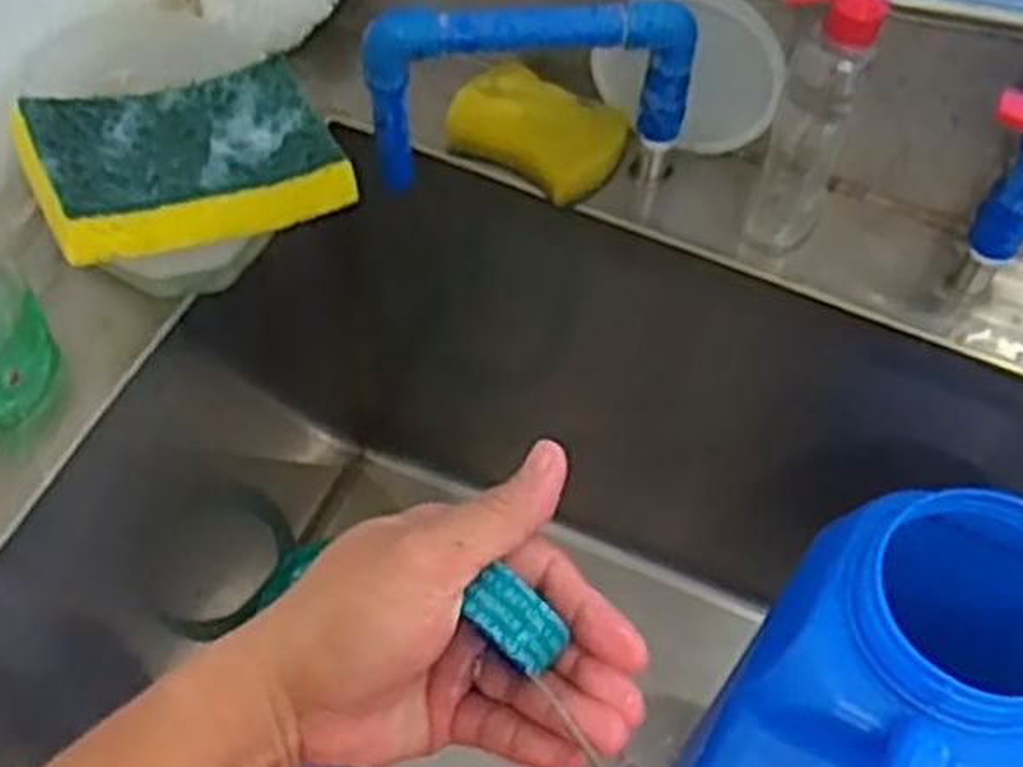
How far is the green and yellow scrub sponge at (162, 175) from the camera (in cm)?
58.9
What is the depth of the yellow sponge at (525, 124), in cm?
71.2
